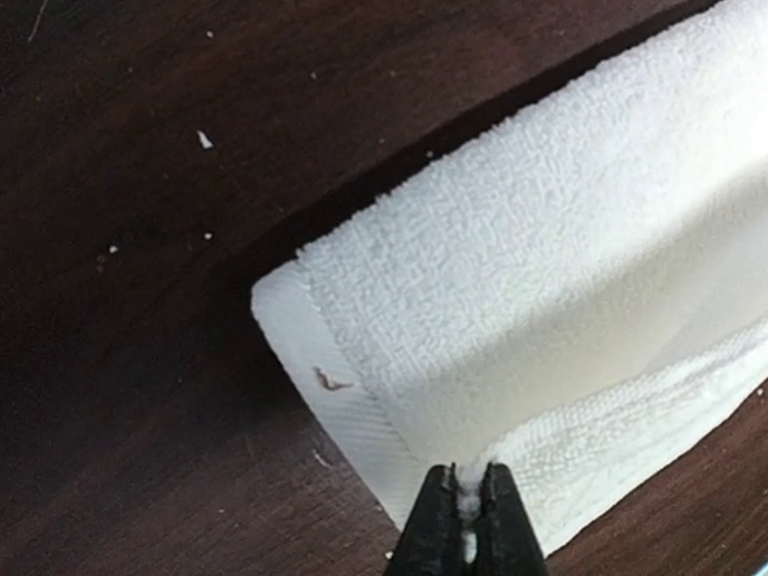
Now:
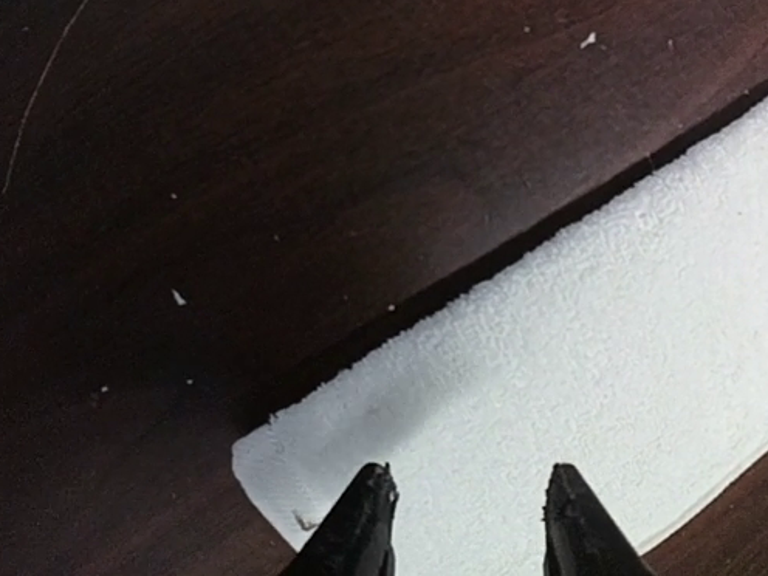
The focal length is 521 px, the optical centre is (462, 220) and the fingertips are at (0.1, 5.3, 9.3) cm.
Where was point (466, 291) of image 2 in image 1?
[511, 115]
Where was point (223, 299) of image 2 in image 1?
[253, 140]
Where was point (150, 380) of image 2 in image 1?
[165, 236]
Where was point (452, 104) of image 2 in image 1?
out of view
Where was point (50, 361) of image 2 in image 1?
[56, 222]
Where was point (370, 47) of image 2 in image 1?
out of view
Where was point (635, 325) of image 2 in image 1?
[690, 168]
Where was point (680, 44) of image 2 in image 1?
out of view
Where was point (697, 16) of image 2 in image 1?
out of view
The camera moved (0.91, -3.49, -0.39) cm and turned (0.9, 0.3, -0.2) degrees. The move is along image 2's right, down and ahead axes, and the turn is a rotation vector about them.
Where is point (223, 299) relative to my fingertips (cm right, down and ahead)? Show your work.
Same point in image 1: (253, 140)
Lens distortion: too large to triangulate
Depth by eye ≈ 11.3 cm
Right of the camera ≈ -5.6 cm
Down from the camera ≈ 1.9 cm
From the fingertips = (right, down, depth) - fingertips = (-5.6, 1.9, 11.3) - (0.1, 5.3, 9.3) = (-5.7, -3.4, 2.0) cm
Between the fingers? no
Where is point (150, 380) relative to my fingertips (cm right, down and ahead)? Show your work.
Same point in image 1: (165, 236)
Lens distortion: too large to triangulate
Depth by eye ≈ 11.0 cm
Right of the camera ≈ -7.8 cm
Down from the camera ≈ 4.0 cm
From the fingertips = (right, down, depth) - fingertips = (-7.8, 4.0, 11.0) - (0.1, 5.3, 9.3) = (-7.9, -1.3, 1.7) cm
Between the fingers? no
